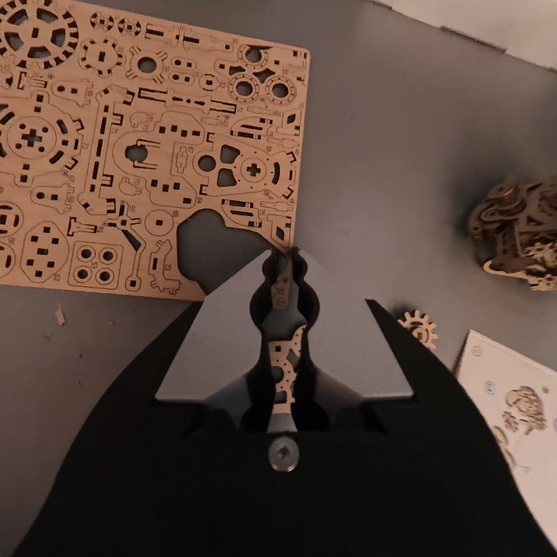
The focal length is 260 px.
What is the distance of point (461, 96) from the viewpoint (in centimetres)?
17.9

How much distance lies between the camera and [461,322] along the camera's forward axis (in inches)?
6.69

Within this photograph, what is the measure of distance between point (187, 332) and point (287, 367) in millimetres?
86

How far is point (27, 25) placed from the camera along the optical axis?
15.0cm

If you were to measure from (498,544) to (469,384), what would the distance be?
0.510 feet

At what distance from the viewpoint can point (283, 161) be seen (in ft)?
0.52

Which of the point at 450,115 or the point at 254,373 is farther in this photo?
the point at 450,115

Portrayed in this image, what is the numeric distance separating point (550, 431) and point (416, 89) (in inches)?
9.73

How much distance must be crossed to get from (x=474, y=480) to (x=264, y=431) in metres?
0.12

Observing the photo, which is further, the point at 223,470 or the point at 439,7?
the point at 439,7

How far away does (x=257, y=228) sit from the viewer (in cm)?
15.7

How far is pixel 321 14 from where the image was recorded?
0.562 feet

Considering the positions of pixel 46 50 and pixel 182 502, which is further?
pixel 46 50

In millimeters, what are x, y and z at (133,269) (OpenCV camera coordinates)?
(-81, -5, 149)

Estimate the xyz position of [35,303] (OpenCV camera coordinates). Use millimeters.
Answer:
(-130, 13, 145)

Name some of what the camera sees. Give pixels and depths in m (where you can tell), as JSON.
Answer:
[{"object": "cutout", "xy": [213, 251], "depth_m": 0.157}, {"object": "loose wooden gear", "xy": [418, 329]}, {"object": "laser-cut wooden parts sheet", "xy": [113, 137], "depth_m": 0.151}, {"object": "white box", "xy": [481, 16], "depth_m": 0.166}, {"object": "partly built wooden model", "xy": [535, 228], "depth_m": 0.135}]

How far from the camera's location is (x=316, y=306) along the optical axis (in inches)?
3.68

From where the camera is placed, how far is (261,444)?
5.2 cm
